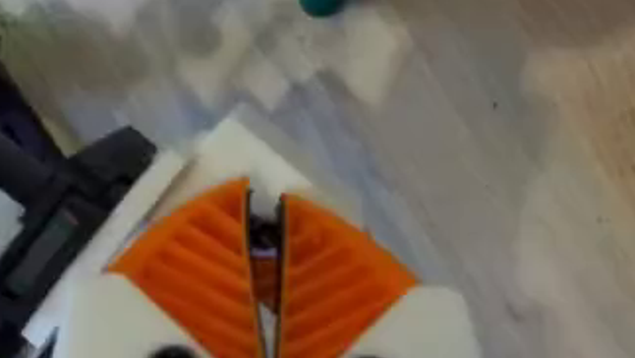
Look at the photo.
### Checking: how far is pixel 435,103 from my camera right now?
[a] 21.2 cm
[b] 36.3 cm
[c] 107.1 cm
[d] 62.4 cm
[b] 36.3 cm

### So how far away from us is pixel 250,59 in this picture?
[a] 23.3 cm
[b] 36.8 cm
[b] 36.8 cm

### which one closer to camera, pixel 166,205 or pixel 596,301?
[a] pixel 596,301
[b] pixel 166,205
[b] pixel 166,205

